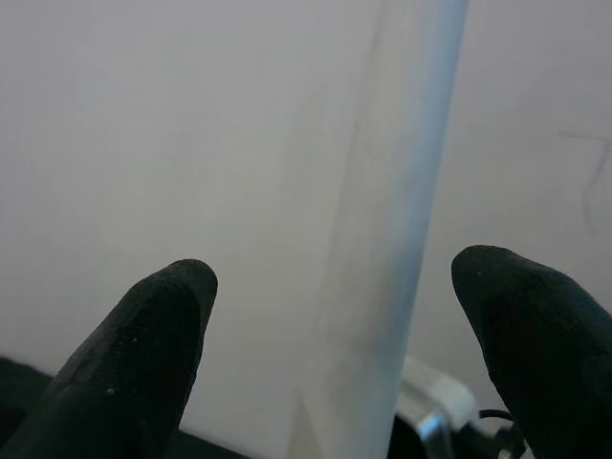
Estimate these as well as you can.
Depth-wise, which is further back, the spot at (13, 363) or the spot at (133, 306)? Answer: spot at (13, 363)
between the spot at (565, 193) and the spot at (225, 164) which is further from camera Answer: spot at (225, 164)
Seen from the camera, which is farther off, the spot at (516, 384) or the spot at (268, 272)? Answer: spot at (268, 272)
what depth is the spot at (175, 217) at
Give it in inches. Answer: 18.3
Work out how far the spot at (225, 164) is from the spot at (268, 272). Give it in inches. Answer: 5.2
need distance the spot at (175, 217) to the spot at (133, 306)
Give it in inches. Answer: 16.3
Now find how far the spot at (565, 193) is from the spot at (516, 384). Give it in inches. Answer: 14.3
